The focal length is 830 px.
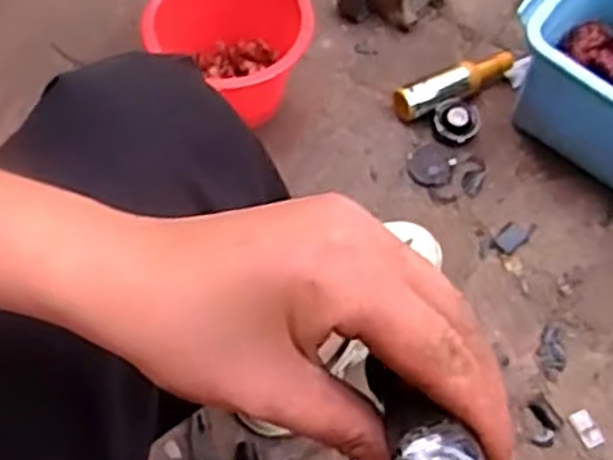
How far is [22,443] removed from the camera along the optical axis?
0.437m

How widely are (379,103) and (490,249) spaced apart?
22.5 centimetres

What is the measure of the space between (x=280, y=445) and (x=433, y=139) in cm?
39.4

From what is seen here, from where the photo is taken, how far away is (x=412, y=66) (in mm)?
1026

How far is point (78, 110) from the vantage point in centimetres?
42.7

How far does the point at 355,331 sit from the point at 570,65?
0.684 metres

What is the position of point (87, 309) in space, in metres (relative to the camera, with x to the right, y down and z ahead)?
(-0.067, 0.024, 0.249)

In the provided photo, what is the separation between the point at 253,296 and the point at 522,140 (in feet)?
2.627

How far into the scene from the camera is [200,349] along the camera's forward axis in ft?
0.793

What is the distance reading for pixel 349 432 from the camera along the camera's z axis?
25.8 cm

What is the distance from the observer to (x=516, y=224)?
924mm

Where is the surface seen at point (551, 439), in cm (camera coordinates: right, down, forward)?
(23.8, 20.6, 81.5)

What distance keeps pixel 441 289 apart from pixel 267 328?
2.16 inches

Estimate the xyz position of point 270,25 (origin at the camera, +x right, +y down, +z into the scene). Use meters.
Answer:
(-0.043, -0.235, 0.960)

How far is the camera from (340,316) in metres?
0.229

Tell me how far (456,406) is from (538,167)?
2.521ft

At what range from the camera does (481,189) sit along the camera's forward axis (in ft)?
3.113

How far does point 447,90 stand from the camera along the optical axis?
966mm
